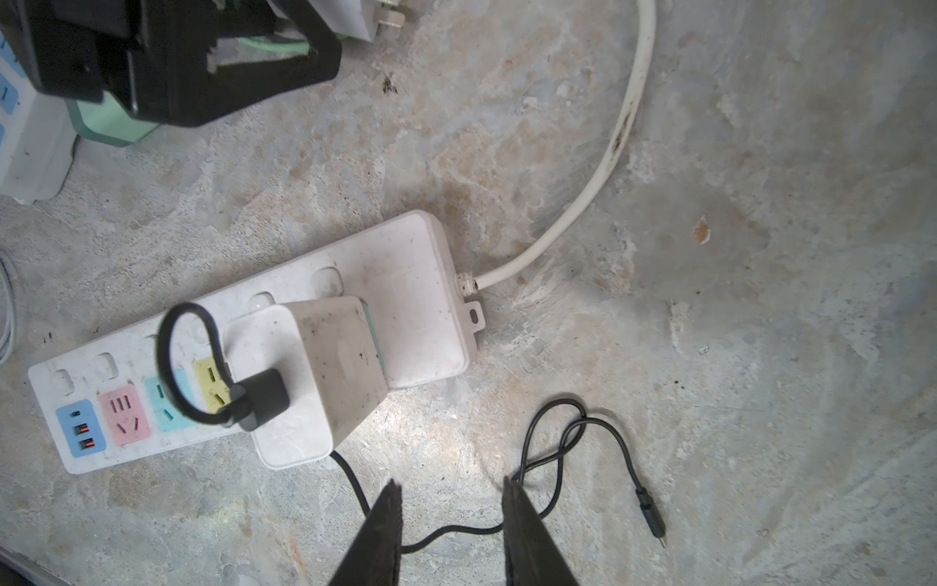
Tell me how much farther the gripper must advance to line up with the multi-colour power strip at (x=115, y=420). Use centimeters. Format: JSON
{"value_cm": 10.1}

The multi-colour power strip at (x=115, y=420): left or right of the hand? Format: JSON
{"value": "left"}

